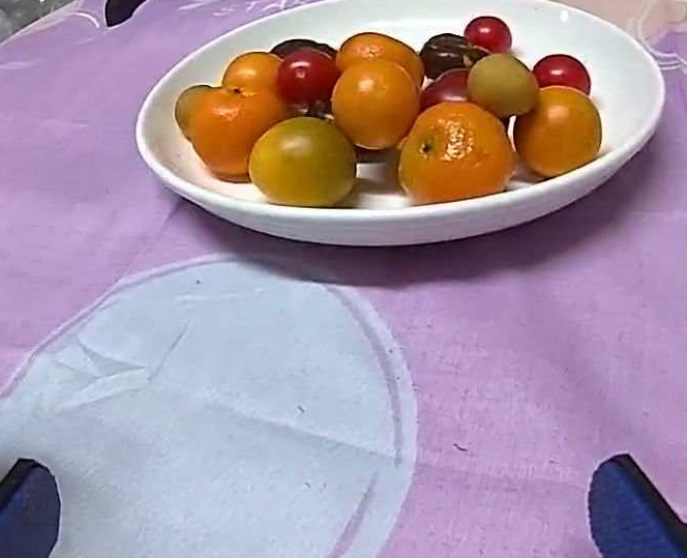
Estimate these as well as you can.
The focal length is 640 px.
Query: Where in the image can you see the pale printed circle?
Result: column 203, row 466
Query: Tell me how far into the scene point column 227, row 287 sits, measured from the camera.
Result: 24.5 centimeters
